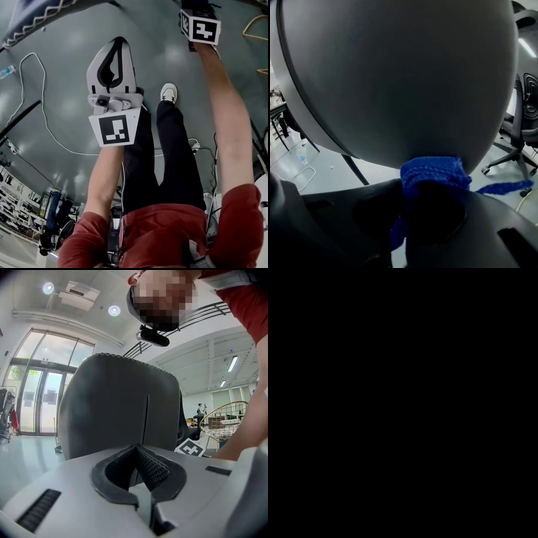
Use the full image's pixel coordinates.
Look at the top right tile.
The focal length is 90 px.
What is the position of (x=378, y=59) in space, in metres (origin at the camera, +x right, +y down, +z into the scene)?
(-0.049, -0.133, 0.129)

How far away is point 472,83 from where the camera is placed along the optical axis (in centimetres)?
11.3

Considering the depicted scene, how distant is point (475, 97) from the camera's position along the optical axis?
0.387 ft

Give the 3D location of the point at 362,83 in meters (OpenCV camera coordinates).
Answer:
(-0.080, -0.093, 0.146)

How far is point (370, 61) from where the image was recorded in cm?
13.2

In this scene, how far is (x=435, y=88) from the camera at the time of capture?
12.7 centimetres

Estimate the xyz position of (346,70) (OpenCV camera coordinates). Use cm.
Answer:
(-12.1, -12.8, 14.2)

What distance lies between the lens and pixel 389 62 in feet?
0.419

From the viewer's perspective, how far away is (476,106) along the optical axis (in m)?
0.122

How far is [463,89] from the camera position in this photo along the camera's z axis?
11.9 cm

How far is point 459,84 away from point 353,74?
19.4 centimetres

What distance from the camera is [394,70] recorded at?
13.0cm

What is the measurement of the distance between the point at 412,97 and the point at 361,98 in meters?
0.096

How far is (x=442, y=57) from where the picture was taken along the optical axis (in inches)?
4.46

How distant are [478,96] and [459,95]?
39mm

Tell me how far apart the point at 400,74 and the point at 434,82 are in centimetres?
5.6

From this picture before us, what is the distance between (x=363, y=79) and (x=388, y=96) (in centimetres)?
6.0
